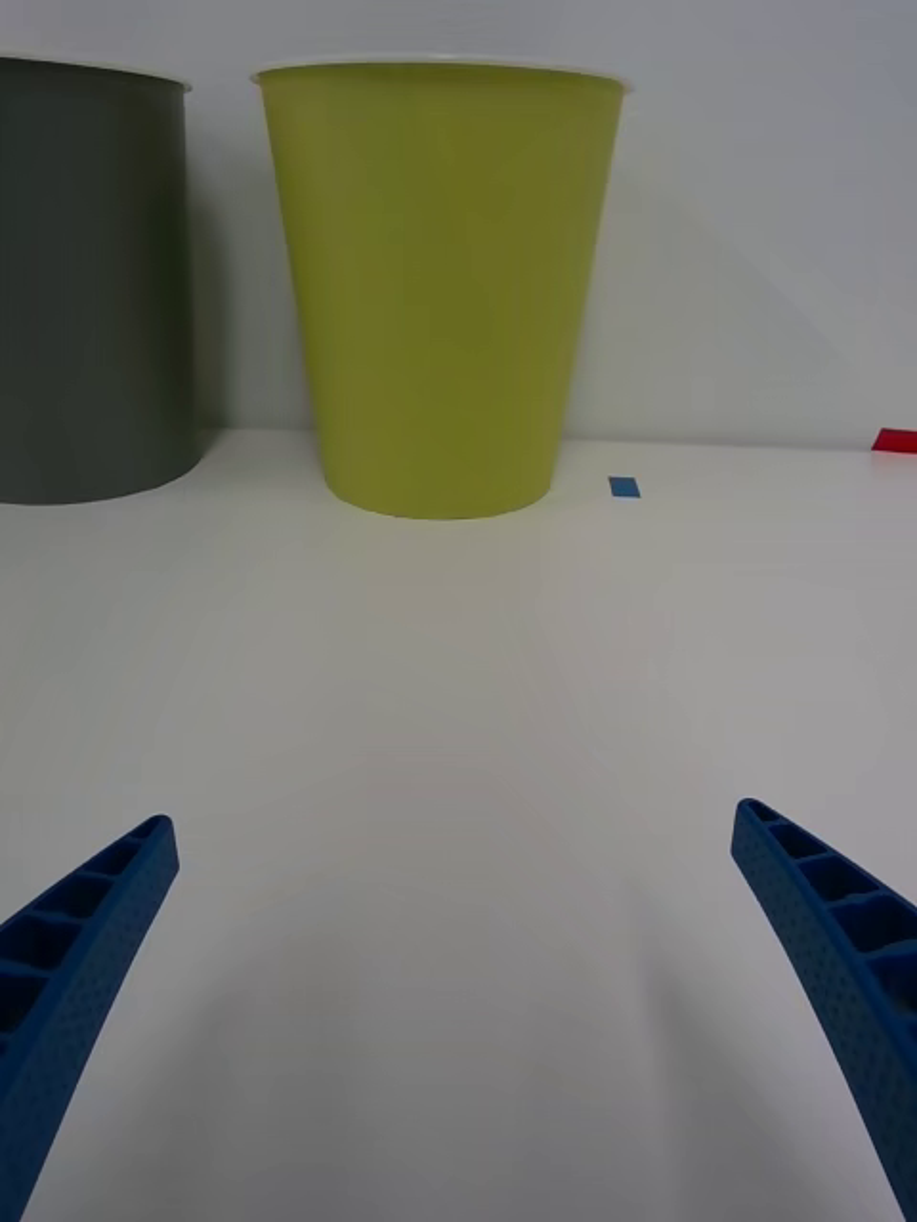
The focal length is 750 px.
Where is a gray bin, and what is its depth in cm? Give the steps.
Location: (86, 289)
Endpoints: (108, 69), (108, 497)
Size in the image = 497 - 69 = 428 px
True size ≈ 23.0 cm
Depth = focal length · true size / size in the image = 750 · 23.0 / 428 = 40.3 cm
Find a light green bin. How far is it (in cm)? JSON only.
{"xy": [442, 289], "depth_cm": 38.4}
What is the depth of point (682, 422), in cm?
60.1
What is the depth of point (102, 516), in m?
0.451
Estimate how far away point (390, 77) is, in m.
0.328
